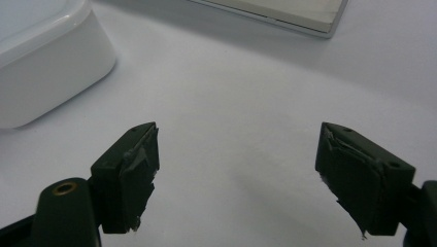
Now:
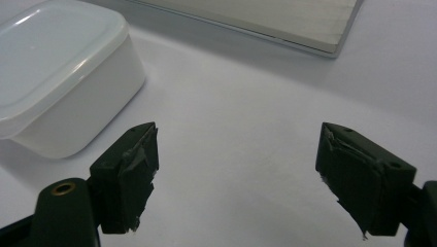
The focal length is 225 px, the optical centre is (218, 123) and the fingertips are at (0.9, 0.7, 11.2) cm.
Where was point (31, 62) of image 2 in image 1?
out of view
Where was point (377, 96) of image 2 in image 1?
[373, 77]
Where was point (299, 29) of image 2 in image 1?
[291, 7]
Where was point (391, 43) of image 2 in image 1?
[387, 22]
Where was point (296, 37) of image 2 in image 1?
[288, 16]
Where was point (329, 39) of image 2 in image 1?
[323, 18]
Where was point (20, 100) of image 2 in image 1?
out of view
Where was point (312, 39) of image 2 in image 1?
[306, 18]
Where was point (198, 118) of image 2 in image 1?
[179, 103]
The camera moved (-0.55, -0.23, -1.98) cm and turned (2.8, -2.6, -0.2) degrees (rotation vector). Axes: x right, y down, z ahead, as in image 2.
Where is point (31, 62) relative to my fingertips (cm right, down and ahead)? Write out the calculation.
In image 1: out of view, so can't triangulate
Depth ≈ 15.9 cm
Right of the camera ≈ -13.4 cm
Down from the camera ≈ -4.4 cm
Offset = (right, down, depth) − fingertips = (-13.4, -4.4, 15.9) − (0.9, 0.7, 11.2) = (-14.3, -5.1, 4.7) cm
If I closed now, would that point be between the fingertips? no
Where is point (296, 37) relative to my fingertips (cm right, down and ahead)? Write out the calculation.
In image 1: (288, 16)
Lens distortion: small, but the shift is too small to rely on once the turn is undone
Depth ≈ 22.3 cm
Right of the camera = (x − centre x) × depth ÷ focal length = (296 − 218) × 22.3 ÷ 225 = 7.7 cm
Down from the camera = (y − centre y) × depth ÷ focal length = (37 − 123) × 22.3 ÷ 225 = -8.5 cm
Offset = (right, down, depth) − fingertips = (7.7, -8.5, 22.3) − (0.9, 0.7, 11.2) = (6.8, -9.2, 11.1) cm
If I closed now, would that point be between the fingertips? no
